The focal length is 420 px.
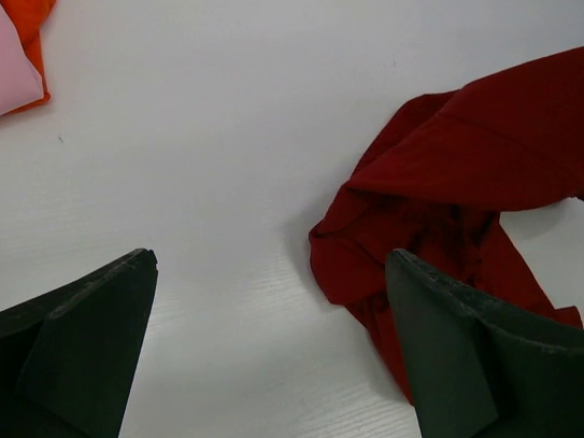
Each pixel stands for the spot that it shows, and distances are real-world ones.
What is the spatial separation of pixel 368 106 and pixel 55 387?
0.425 metres

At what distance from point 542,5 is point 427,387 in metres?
0.704

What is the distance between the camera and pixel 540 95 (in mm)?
321

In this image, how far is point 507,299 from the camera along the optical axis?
41.4 centimetres

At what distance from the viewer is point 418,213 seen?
407mm

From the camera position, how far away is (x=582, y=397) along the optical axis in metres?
0.054

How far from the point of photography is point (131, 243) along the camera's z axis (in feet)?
1.123

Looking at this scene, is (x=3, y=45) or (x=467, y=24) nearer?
(x=3, y=45)

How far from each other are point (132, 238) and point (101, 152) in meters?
0.081

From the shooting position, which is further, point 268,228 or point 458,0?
point 458,0

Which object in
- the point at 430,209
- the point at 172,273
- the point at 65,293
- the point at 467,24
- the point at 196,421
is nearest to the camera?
the point at 65,293

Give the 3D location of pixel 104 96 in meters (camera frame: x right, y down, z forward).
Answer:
(-0.169, -0.111, 0.373)

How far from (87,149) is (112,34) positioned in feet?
0.402

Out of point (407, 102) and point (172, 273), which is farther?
point (407, 102)

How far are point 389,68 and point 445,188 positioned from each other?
0.205m

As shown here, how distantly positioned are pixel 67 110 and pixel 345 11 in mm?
329

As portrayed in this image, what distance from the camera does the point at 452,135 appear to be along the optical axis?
0.352 m

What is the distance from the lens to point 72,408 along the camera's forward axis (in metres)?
0.093

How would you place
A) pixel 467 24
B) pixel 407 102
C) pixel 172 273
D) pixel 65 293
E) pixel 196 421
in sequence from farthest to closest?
pixel 467 24, pixel 407 102, pixel 172 273, pixel 196 421, pixel 65 293

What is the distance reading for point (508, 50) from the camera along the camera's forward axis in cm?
55.7

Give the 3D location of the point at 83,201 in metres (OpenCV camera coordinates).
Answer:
(-0.171, -0.014, 0.341)

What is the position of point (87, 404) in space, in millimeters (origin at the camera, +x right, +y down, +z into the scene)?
(-49, 44, 100)

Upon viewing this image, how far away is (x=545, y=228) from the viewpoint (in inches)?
18.85
